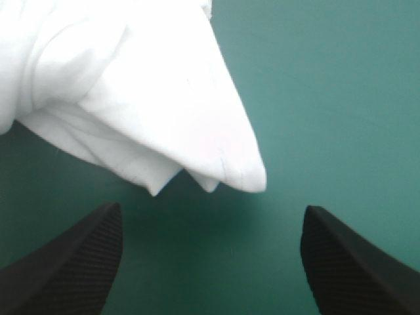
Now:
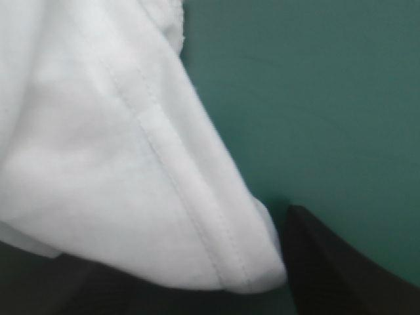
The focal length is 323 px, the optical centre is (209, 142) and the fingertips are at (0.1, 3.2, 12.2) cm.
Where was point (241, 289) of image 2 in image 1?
[236, 180]
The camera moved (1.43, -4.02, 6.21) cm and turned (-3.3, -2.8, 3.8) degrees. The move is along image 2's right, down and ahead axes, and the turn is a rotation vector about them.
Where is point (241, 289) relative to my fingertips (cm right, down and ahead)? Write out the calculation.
Match in image 1: (236, 180)
Lens distortion: small
Without the rotation = (236, 180) rotated by (3.3, 2.8, -3.8) degrees = (254, 159)
Disparity in y = 159 - 289 = -130 px
Pixels from centre = 159 - 142 = 17 px
Depth = (focal length * move down - pixels from centre * move ahead) / disparity = (323 * (-4.02) - 17 * 6.21) / (-130) = (-1298.46 - 105.57) / (-130) = -1404.03 / (-130) = 10.8 cm
Right of the camera = (x - centre x) * depth / focal length = (241 - 209) * 10.8 / 323 = 1.1 cm
Down from the camera = (y - centre y) * depth / focal length = (289 - 142) * 10.8 / 323 = 4.9 cm
Offset = (right, down, depth) - fingertips = (1.1, 4.9, 10.8) - (0.1, 3.2, 12.2) = (1.0, 1.7, -1.4) cm
Is that point where the fingertips would close? maybe
